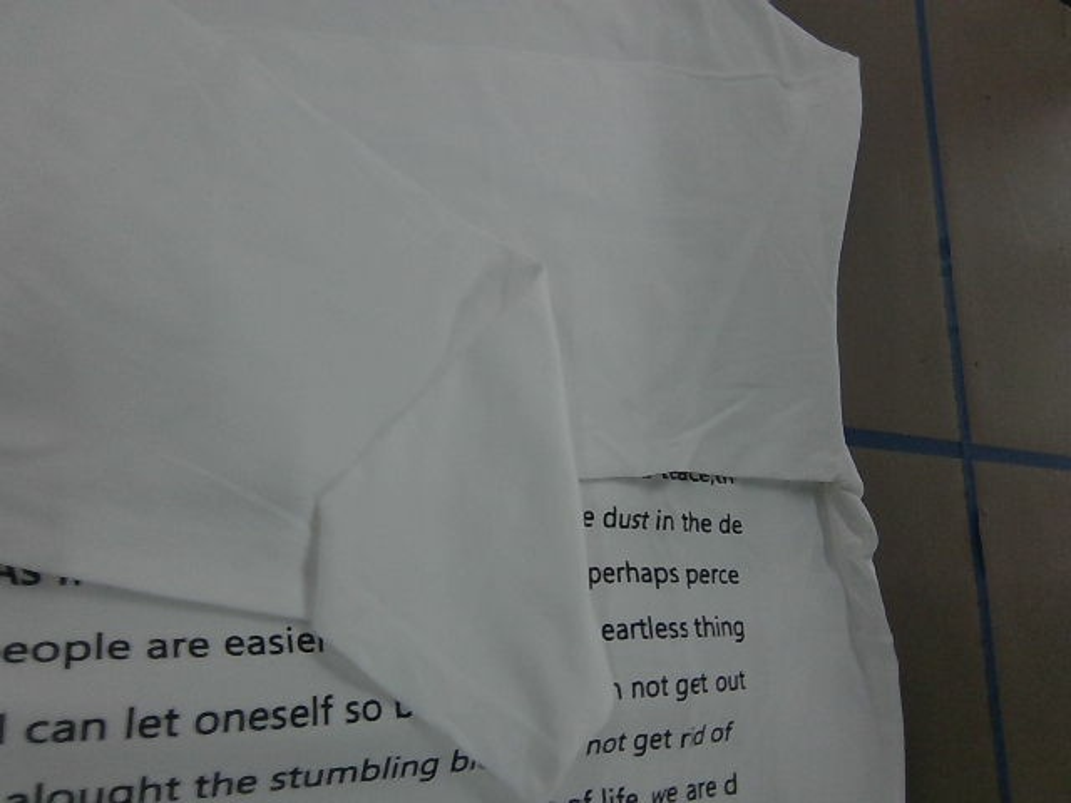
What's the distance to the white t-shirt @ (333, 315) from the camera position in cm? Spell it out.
twenty-eight centimetres
